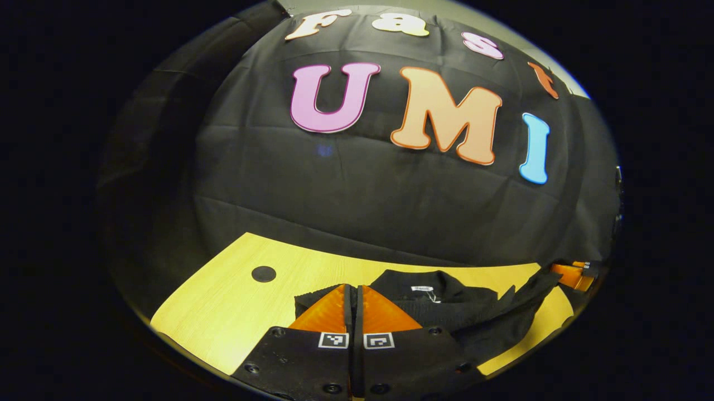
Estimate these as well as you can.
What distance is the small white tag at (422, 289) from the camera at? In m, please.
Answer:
~0.322 meters
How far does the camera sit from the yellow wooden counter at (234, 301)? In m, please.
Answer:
~0.202 meters
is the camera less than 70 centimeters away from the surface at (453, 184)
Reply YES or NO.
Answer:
YES
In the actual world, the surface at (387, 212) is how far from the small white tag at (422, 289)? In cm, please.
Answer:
~27.5 centimeters
